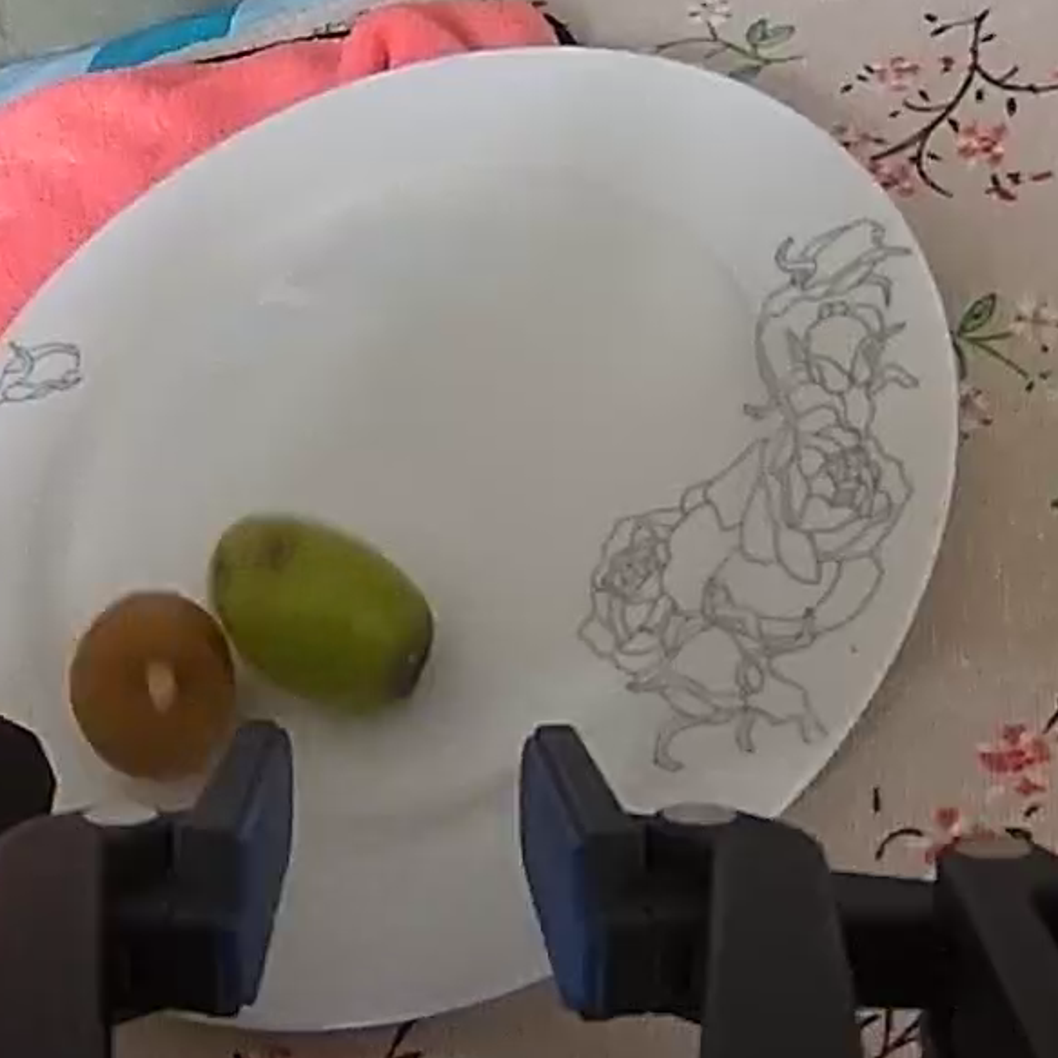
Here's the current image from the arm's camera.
**The green fruit located at (314, 607) would fall on which page of a book spread, right or left, if the image is printed mirrored?**
right

**Is the green fruit located at (314, 607) more or less of a hazard to an arm working on the left side of the view than to one on the right?**
more

